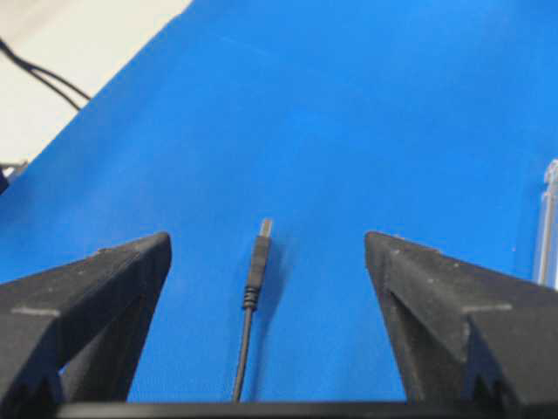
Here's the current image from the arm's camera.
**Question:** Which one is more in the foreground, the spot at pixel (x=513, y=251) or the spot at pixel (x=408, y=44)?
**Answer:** Going with the spot at pixel (x=513, y=251).

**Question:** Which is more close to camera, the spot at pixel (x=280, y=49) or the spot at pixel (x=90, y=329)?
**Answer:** Looks like the spot at pixel (x=90, y=329).

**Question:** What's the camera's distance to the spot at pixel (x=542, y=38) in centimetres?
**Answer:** 41.9 cm or so.

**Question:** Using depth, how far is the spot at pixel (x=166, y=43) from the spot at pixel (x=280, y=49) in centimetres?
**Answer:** About 7.7 cm apart.

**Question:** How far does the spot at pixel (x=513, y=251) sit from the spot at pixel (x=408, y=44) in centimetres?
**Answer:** Around 18.0 cm, point to point.

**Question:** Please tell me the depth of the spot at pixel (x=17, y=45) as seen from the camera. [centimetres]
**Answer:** Close to 38.0 cm.

